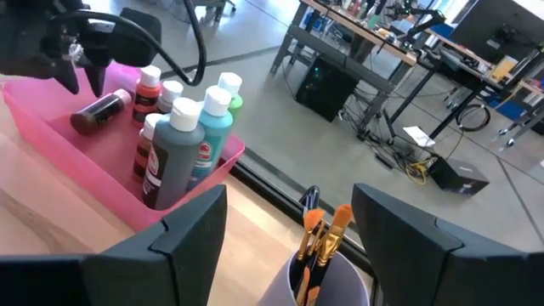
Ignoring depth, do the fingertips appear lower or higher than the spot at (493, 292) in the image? Higher.
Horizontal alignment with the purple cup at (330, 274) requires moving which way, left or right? Right.
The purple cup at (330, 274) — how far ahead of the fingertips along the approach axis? ~0.108 m.
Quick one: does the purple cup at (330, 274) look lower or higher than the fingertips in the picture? Lower.
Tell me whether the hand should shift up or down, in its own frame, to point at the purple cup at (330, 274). Down.
